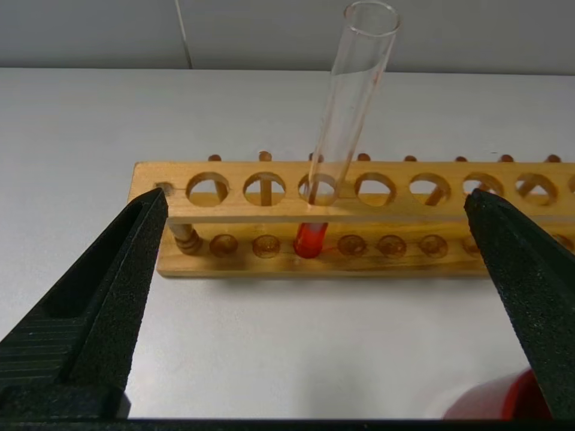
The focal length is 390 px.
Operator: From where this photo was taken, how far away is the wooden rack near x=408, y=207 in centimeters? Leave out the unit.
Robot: 20.2
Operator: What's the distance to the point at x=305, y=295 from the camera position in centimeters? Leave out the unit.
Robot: 26.7
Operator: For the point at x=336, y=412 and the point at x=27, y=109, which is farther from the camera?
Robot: point at x=27, y=109
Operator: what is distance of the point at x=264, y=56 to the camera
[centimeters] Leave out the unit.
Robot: 38.3
